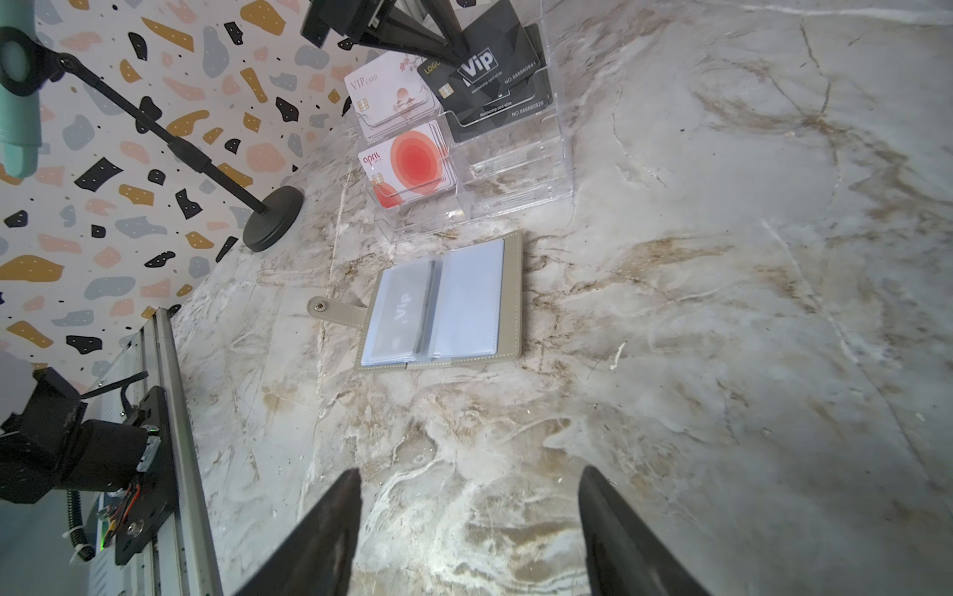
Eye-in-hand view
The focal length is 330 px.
- Which side of the fingers is the white-pinkish card at pixel [392, 98] on, and how far over? (in mm) Roughly is fine. Digits only. Positive means right.
= -78
- In this wrist-cam shot, is the black VIP card at pixel [487, 62] right of the fingers?
= yes
- Could you tell me how far to the left or right the red-circle cards at pixel [412, 165] is from the fingers? (in mm) Roughly is fine. Digits only. Positive means right.
= -58
- Looking through the wrist camera, do I go up or down to face the black VIP card at pixel [487, 62] head-on?
= up
- Is the black VIP card at pixel [487, 62] beyond where the jaws end up after a 100 mm advance along their pointing direction?
= yes
- How far away along the pointing direction is the red-circle cards at pixel [412, 165] from the gripper fingertips? (in mm) Roughly is fine. Digits only.
= 279
